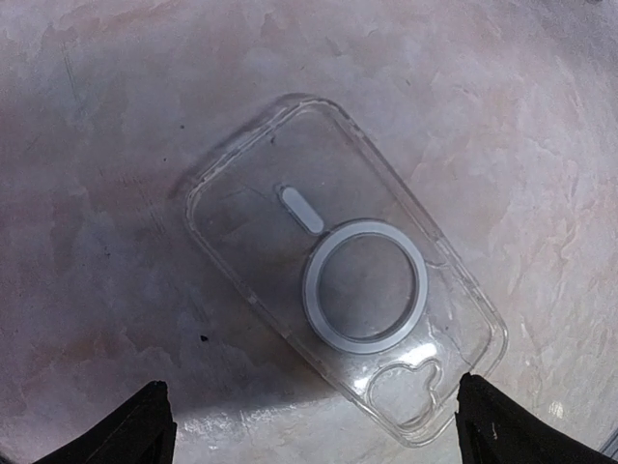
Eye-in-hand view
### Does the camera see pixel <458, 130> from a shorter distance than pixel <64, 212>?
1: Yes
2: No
2

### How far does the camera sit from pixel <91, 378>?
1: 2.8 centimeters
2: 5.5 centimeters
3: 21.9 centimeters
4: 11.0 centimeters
4

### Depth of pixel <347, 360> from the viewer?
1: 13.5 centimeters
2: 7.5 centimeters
1

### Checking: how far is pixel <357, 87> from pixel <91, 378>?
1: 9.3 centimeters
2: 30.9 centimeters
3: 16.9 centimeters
3

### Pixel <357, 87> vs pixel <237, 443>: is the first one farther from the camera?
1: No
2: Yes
2

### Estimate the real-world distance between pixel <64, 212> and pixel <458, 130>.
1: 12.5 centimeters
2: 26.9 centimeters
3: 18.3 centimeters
3

